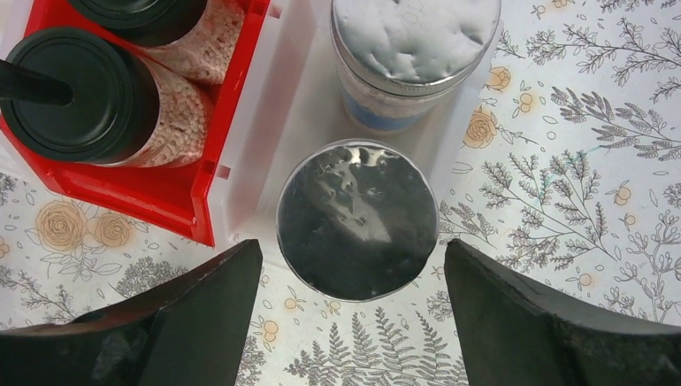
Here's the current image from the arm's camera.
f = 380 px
1. Quick check: how far is the point at [298, 160] from the point at [526, 323] (centimeters)? No need to be exact. Just the number.
22
2. Quick check: how far is the point at [621, 301] from the point at [287, 381] (centimeters)? No need to be exact. Just the number.
26
3. Quick check: how far is the point at [333, 274] from the point at [118, 99] (centimeters)? No need to be exact. Just the number.
13
